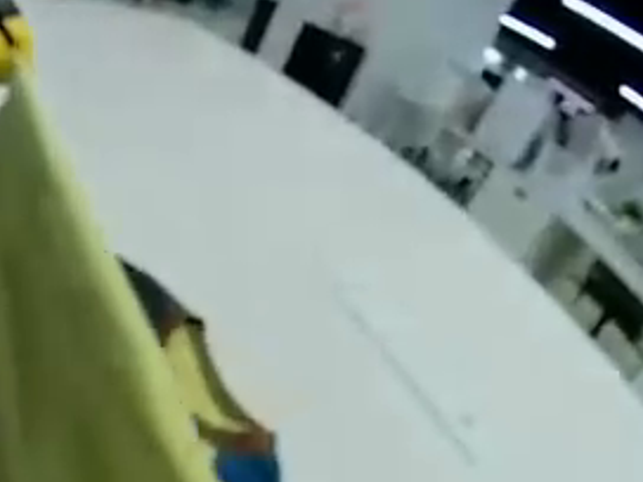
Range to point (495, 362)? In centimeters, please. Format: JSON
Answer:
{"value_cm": 59.6}
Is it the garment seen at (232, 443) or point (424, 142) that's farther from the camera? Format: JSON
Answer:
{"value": "point (424, 142)"}
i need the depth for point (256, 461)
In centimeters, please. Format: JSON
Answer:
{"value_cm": 30.1}
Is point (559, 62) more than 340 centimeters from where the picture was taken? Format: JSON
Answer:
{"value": true}
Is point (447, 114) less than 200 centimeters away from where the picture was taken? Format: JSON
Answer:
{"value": false}
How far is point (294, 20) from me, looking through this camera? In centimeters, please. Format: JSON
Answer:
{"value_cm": 304.8}
